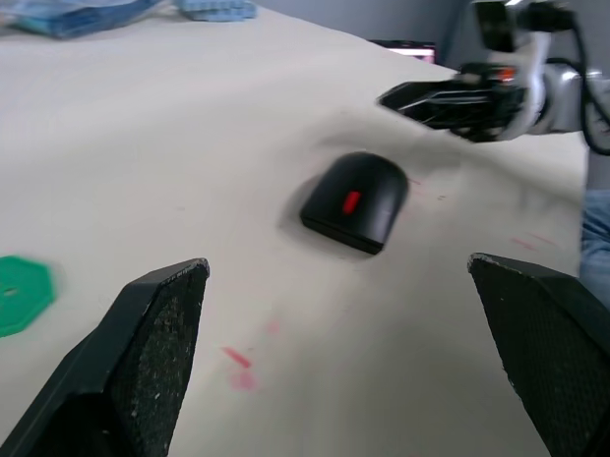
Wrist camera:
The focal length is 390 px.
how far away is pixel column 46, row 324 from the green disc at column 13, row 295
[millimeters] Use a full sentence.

The real-world distance between the green disc at column 13, row 295 and pixel column 46, row 324 is approximately 19 millimeters.

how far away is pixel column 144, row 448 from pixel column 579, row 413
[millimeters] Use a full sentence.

The real-world distance between pixel column 579, row 413 and pixel column 144, row 448 is approximately 72 millimeters.

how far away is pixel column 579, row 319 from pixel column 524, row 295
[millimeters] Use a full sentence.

The real-world distance between pixel column 524, row 295 and pixel column 579, row 319 is approximately 15 millimeters.

